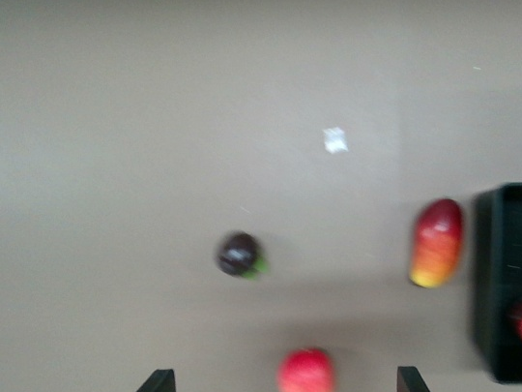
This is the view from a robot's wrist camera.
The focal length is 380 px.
[request] Tell me the distance between the dark purple fruit at (239, 252) and the small round red-yellow apple at (305, 375). No need to be exact.
[reply] 19 centimetres
[request] How wide is the dark purple fruit where the fingers would close on it? No need to be exact.
[reply] 5 centimetres
